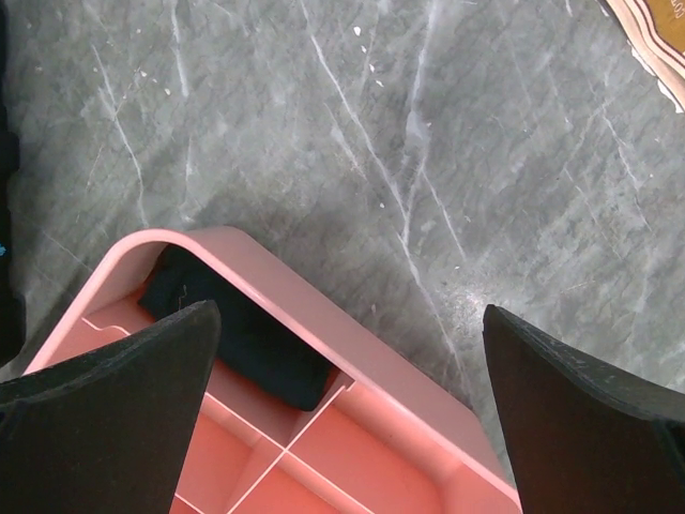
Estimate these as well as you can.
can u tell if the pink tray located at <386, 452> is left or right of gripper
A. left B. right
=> B. right
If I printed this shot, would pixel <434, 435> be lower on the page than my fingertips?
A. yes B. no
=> A. yes
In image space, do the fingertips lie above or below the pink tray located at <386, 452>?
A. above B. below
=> A. above
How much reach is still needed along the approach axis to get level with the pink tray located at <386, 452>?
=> 1.0cm
